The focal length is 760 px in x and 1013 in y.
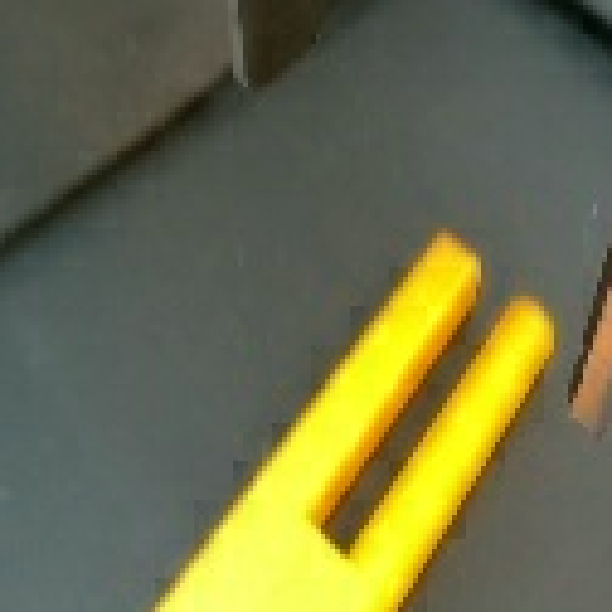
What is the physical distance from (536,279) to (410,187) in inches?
1.82

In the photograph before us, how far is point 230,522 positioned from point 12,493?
0.060m

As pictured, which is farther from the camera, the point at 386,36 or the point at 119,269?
the point at 386,36

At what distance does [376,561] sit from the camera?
16.8cm

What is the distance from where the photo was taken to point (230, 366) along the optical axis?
212 millimetres

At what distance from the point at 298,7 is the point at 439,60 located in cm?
11.1

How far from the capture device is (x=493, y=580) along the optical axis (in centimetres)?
18.0

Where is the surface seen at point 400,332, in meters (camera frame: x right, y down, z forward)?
(0.025, 0.005, 0.197)

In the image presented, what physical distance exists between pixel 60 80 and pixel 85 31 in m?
0.013

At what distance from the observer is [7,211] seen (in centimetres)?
22.5

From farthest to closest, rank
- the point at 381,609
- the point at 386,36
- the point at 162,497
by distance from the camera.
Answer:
1. the point at 386,36
2. the point at 162,497
3. the point at 381,609

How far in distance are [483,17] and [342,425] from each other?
0.156m

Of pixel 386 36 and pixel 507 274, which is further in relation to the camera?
pixel 386 36

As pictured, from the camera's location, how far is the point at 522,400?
19.5 centimetres

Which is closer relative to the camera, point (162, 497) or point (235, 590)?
point (235, 590)

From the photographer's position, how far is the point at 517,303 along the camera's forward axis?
0.203 metres

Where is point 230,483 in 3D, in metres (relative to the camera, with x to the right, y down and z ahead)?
(-0.019, 0.034, 0.195)

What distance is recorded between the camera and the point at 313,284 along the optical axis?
8.87 inches

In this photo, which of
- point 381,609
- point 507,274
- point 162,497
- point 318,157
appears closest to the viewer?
point 381,609

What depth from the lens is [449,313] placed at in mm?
203

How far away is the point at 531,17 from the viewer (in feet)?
0.936

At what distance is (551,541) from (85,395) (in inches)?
4.93

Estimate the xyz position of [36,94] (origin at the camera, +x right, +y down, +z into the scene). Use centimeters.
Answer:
(-7.7, -4.6, 22.9)
